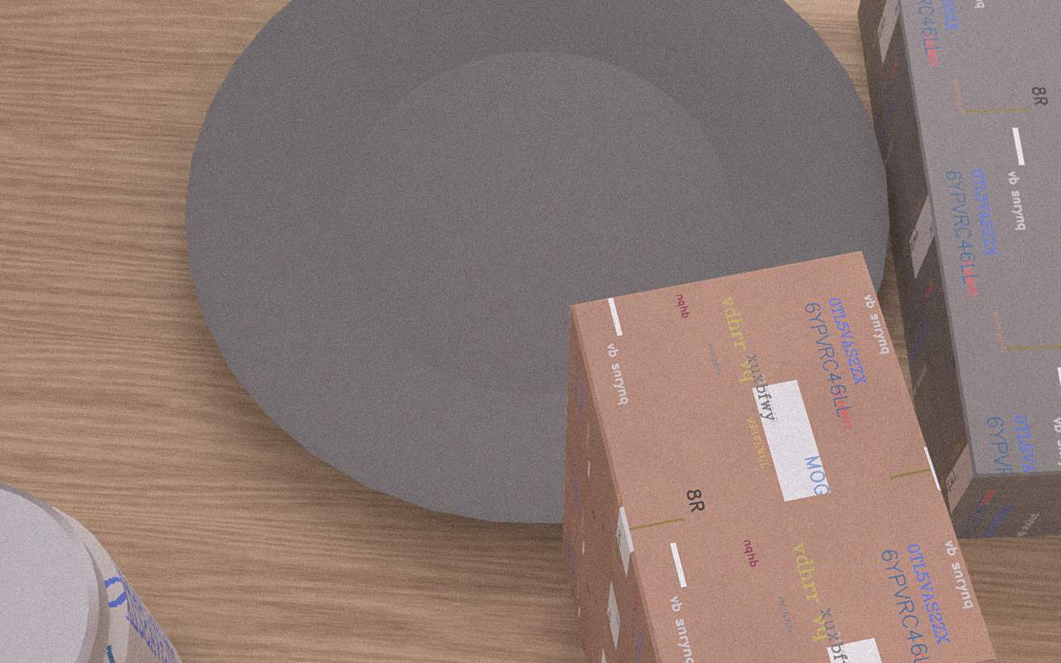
Straight-line distance, the plate at (x=497, y=208) to point (x=627, y=203): 4.3 cm.
From where the picture was taken, the plate at (x=497, y=208) is about 56.8 cm away.
Point (x=327, y=405) lies at roughly 52.5 cm from the camera.
The distance between the camera and point (x=753, y=54) comes out to 58.3 cm.
From the viewpoint of this photo, point (x=71, y=257) is 56.6 cm away.
Along the camera's viewing axis, point (x=410, y=182) is 57.3 cm out.
